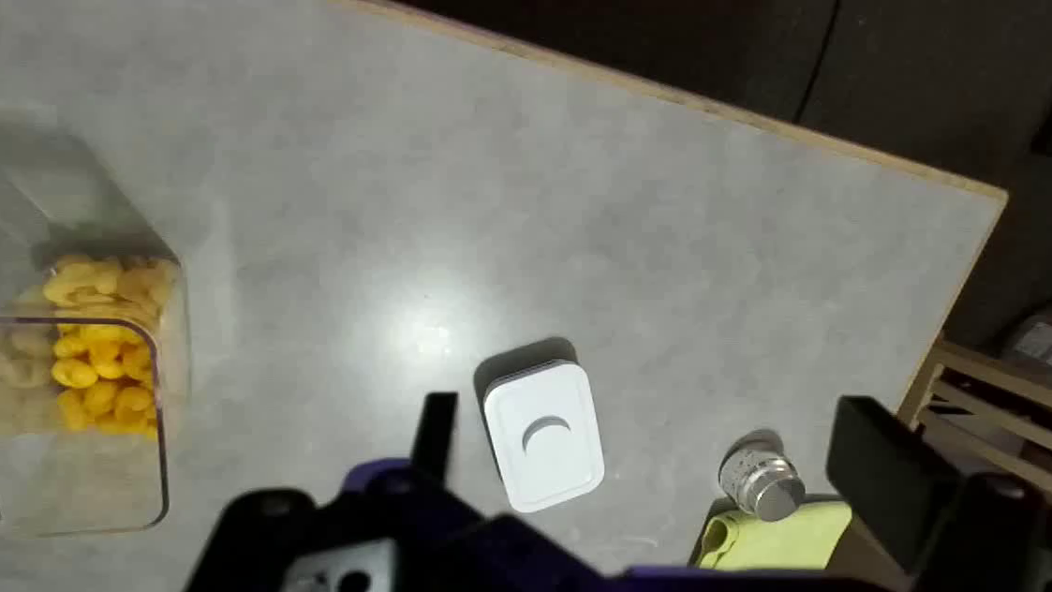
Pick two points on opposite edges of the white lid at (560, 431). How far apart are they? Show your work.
Real span ≈ 10.5 cm
Endpoints: (494, 450), (596, 421)
Span in the image = √((596 − 494)² + (450 − 421)²) = 106 px
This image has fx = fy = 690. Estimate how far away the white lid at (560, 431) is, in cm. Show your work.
Depth = focal length × real span ÷ span in the image = 690 × 10.5 ÷ 106 = 68.3 cm
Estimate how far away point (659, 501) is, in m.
0.802
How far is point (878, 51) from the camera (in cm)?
153.3
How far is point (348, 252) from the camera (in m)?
0.583
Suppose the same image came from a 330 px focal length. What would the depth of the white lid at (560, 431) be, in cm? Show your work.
Depth = focal length × real span ÷ span in the image = 330 × 10.5 ÷ 106 = 32.7 cm
